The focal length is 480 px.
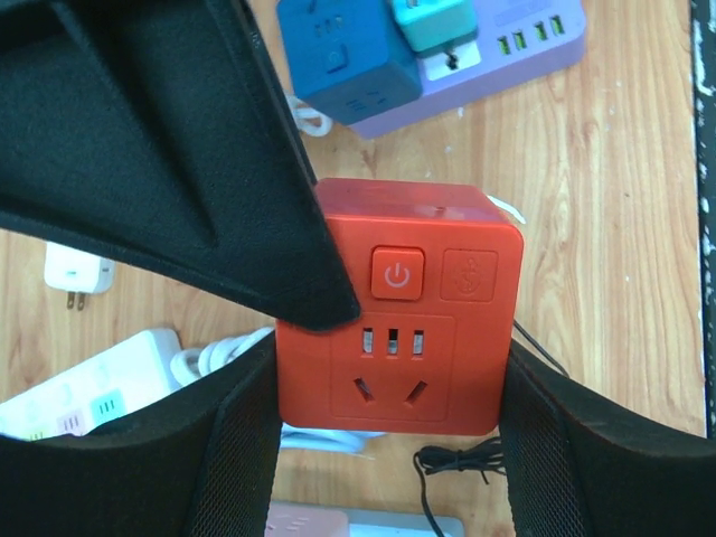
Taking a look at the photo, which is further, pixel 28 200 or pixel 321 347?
pixel 321 347

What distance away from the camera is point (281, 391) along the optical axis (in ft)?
0.392

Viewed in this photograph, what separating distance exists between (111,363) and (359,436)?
0.211m

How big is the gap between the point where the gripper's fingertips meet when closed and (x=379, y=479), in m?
0.219

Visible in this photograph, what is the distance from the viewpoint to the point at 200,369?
1.161 ft

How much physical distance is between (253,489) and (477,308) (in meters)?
0.061

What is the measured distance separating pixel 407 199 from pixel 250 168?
4.6 cm

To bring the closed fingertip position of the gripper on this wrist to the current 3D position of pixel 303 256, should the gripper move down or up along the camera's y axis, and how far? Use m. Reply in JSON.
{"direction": "up", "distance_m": 0.023}

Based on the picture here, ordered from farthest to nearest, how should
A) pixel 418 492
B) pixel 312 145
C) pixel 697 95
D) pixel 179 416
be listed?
1. pixel 312 145
2. pixel 418 492
3. pixel 697 95
4. pixel 179 416

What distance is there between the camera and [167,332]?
1.293ft

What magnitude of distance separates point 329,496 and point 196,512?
29.9cm

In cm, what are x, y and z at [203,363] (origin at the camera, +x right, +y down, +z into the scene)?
(-11.0, 6.8, 35.3)

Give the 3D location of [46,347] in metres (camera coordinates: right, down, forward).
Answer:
(-0.288, 0.073, 0.467)

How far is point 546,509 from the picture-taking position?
82 millimetres

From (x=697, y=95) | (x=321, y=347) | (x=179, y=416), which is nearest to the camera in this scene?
(x=179, y=416)

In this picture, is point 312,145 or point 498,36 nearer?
point 498,36

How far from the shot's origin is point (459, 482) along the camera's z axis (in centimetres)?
30.6

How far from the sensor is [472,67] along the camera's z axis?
0.948ft

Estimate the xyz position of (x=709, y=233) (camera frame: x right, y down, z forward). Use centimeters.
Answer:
(20.0, -2.0, 25.7)

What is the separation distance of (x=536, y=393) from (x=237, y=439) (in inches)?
2.23

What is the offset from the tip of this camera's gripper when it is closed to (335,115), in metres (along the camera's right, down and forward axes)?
(-0.025, -0.114, 0.150)

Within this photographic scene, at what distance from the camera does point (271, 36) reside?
0.385m

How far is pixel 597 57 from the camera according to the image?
0.942ft

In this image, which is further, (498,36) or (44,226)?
(498,36)

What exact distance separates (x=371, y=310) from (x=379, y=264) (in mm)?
12

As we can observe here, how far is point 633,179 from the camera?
0.275 m

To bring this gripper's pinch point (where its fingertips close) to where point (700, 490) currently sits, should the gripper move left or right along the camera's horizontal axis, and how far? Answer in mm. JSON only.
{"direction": "right", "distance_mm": 22}
